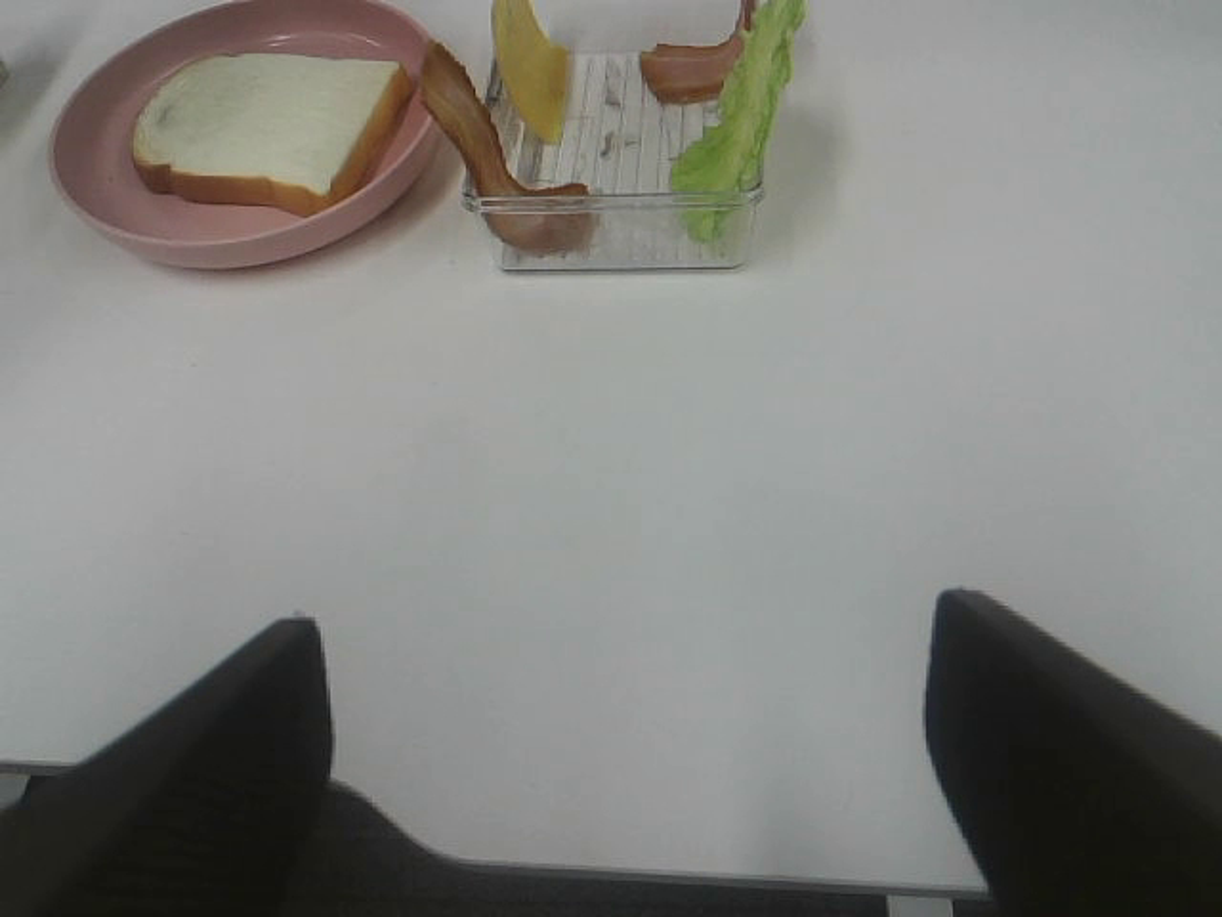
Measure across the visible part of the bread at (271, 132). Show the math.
Physical size ≈ 13.7 cm
Opposite edges: (135, 122), (387, 141)
Apparent size = √((387 − 135)² + (141 − 122)²) = 253 px
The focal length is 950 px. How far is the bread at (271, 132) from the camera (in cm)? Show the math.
Depth = focal length × physical size ÷ apparent size = 950 × 13.7 ÷ 253 = 51.4 cm
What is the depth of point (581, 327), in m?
0.425
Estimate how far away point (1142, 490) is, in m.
0.356
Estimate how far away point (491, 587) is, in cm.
35.7
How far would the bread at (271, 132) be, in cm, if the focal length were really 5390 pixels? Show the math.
Depth = focal length × physical size ÷ apparent size = 5390 × 13.7 ÷ 253 = 291.9 cm
